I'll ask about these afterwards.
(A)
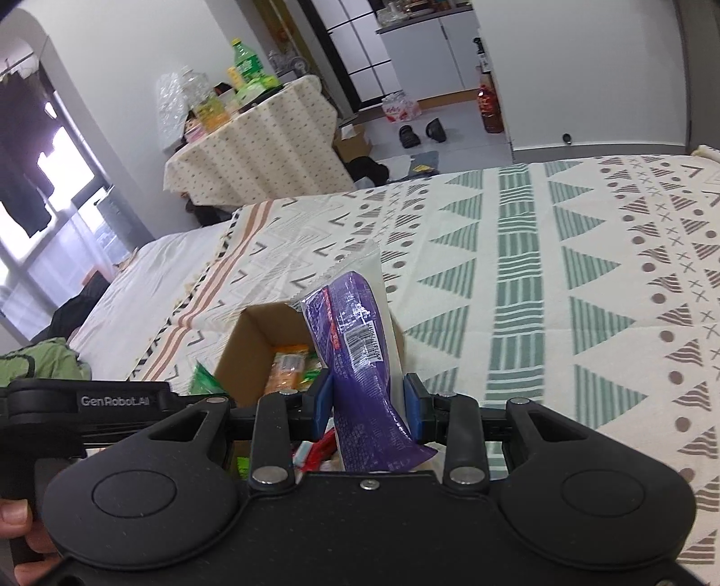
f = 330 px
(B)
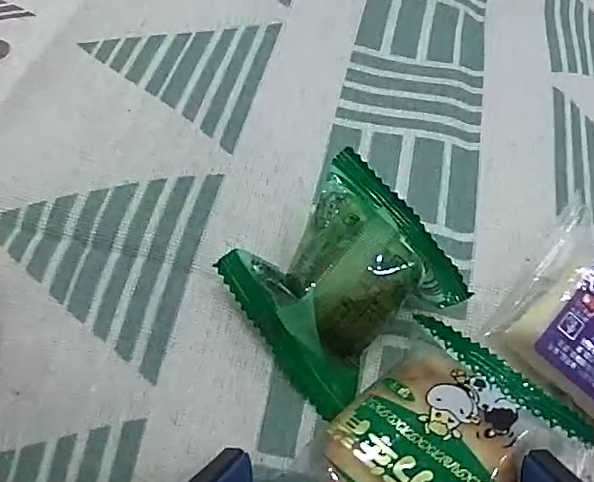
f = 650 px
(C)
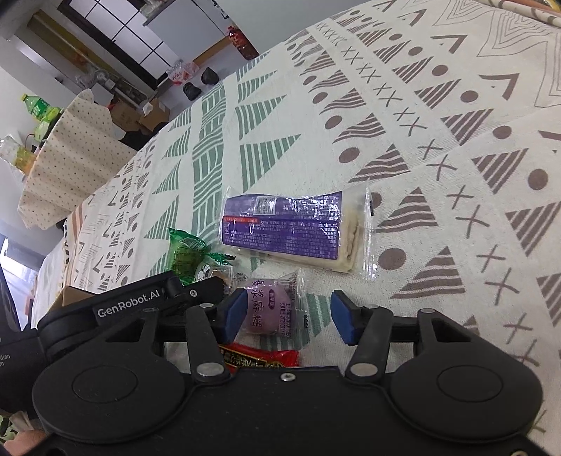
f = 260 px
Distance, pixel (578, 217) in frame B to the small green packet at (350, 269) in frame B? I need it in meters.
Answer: 0.10 m
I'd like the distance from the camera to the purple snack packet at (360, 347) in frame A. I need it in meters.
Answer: 0.13 m
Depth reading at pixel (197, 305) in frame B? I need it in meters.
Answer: 0.18 m
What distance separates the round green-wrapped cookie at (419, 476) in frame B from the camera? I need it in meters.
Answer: 0.14 m
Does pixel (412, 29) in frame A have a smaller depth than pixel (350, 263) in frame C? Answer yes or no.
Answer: no
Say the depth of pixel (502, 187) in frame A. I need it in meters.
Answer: 0.50 m
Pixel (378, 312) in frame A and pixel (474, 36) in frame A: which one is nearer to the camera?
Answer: pixel (378, 312) in frame A
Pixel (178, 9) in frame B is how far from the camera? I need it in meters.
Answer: 0.24 m
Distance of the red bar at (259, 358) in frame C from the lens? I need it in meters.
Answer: 0.15 m
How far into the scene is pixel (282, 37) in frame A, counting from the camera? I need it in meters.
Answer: 2.47 m
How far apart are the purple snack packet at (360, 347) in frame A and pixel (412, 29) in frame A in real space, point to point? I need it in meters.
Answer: 2.71 m
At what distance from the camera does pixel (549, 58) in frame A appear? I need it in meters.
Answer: 0.99 m
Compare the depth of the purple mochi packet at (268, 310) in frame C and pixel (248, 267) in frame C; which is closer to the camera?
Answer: the purple mochi packet at (268, 310) in frame C
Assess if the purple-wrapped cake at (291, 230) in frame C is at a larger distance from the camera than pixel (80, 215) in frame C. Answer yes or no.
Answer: no
